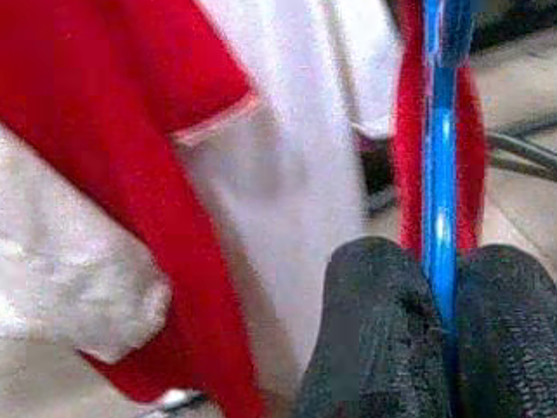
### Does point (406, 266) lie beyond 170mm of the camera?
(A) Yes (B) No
B

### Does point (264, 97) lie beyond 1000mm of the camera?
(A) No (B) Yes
A

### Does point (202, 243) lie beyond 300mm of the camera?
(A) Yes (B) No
A

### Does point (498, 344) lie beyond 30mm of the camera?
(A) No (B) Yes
B

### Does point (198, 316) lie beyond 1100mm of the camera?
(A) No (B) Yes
A

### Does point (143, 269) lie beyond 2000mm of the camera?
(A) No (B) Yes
A

